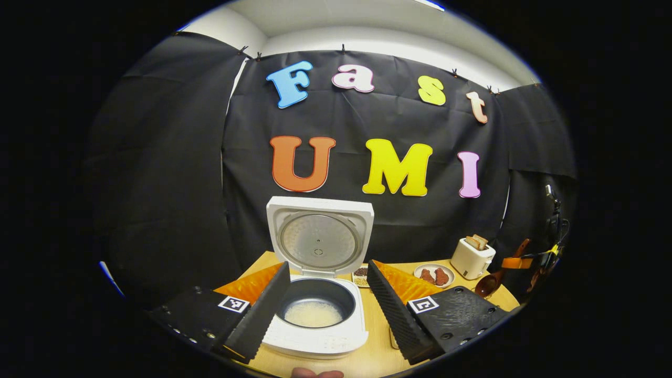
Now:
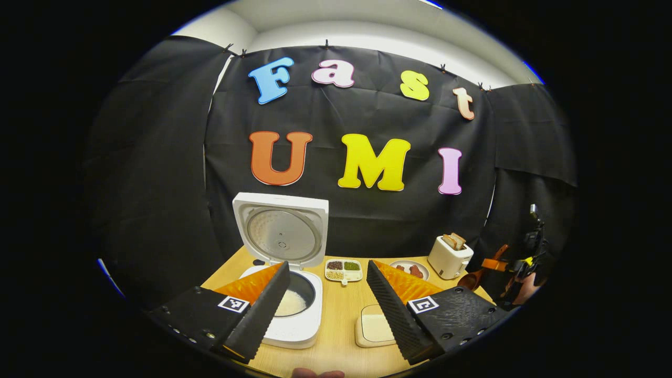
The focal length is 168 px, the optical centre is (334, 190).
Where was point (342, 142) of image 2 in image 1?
[366, 147]
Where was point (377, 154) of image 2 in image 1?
[400, 159]
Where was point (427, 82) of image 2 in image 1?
[442, 87]
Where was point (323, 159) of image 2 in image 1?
[347, 165]
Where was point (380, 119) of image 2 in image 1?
[402, 124]
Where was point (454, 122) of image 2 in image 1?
[470, 126]
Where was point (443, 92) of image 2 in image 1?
[457, 96]
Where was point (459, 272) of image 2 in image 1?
[482, 272]
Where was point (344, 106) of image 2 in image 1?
[366, 111]
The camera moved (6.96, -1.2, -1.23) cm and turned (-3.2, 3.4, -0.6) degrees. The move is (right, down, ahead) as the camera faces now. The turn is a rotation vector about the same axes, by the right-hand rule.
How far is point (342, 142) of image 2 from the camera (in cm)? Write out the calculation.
In image 1: (366, 147)
Lens distortion: too large to triangulate
Depth ≈ 75.7 cm
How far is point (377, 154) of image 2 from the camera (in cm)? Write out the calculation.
In image 1: (400, 159)
Lens distortion: too large to triangulate
Depth ≈ 75.9 cm
